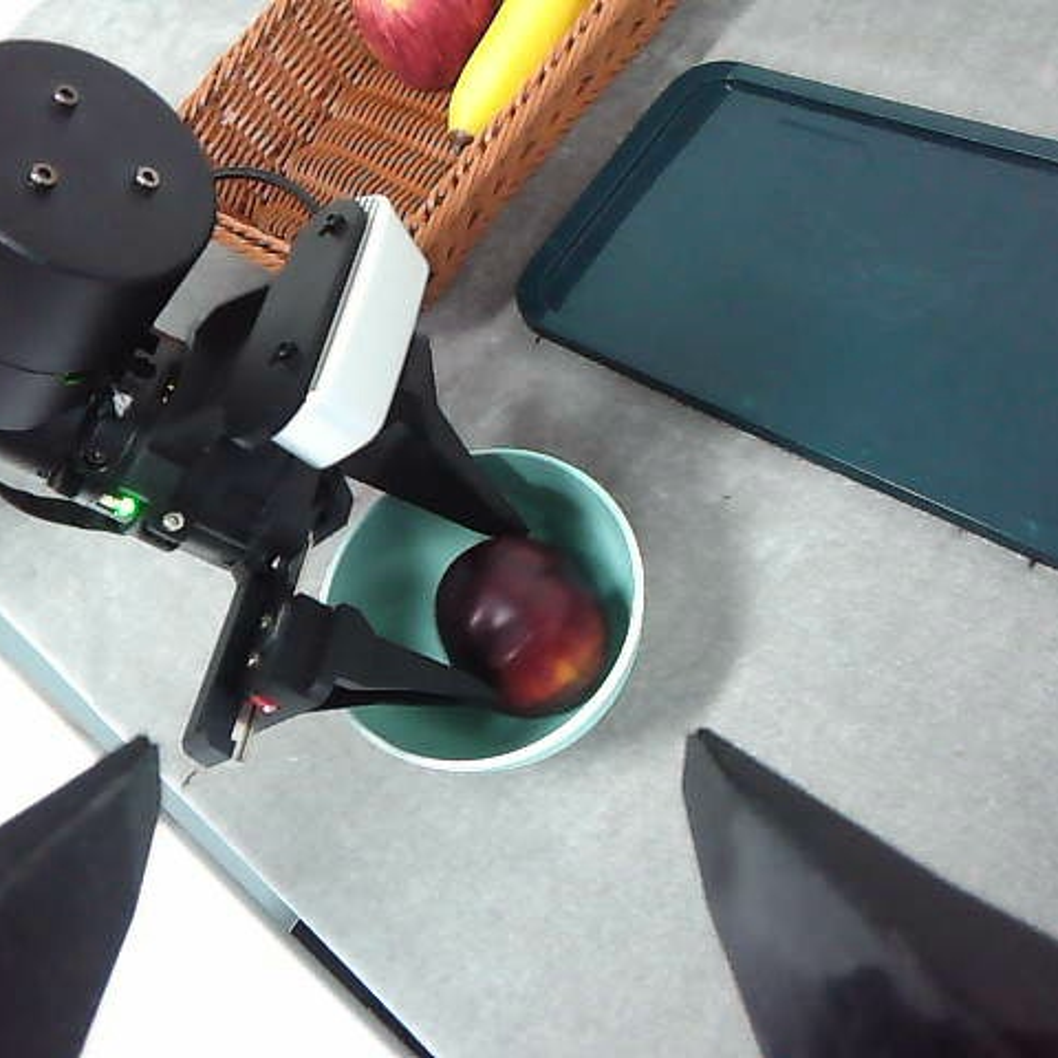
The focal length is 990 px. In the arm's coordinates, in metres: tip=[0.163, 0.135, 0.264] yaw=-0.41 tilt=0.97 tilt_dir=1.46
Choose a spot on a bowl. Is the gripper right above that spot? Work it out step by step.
Bowl: at (406, 554)
Spot straight below the gripper: (718, 982)
Error right in the picture ≈ -0.092 m
Error up in the picture ≈ 0.152 m
Picture right, in the arm's axes = (cos(yaw), sin(yaw)) = (cos(-0.41), sin(-0.41)) = (0.917, -0.399)
Picture up, in the arm's axes = (-sin(yaw), cos(yaw)) = (0.399, 0.917)
Move = error right · picture right + error up · picture up = -0.092 · (0.917, -0.399) + 0.152 · (0.399, 0.917) = (-0.024, 0.176) m
New position = tip + move = (0.163, 0.135) + (-0.024, 0.176) = (0.139, 0.311) m
Distance to move = √((-0.024)² + 0.176²) = 0.178 m
Lined up (within 0.02 m)? 0.178 ≥ 0.02, so no
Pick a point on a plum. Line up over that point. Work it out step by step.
Plum: at (523, 622)
Spot straight below the gripper: (718, 982)
Error right in the picture ≈ -0.039 m
Error up in the picture ≈ 0.102 m
Picture right, in the arm's axes = (cos(yaw), sin(yaw)) = (cos(-0.41), sin(-0.41)) = (0.917, -0.399)
Picture up, in the arm's axes = (-sin(yaw), cos(yaw)) = (0.399, 0.917)
Move = error right · picture right + error up · picture up = -0.039 · (0.917, -0.399) + 0.102 · (0.399, 0.917) = (0.005, 0.109) m
New position = tip + move = (0.163, 0.135) + (0.005, 0.109) = (0.168, 0.244) m
Distance to move = √(0.005² + 0.109²) = 0.109 m
Lined up already (within 0.02 m)? 0.109 ≥ 0.02, so no
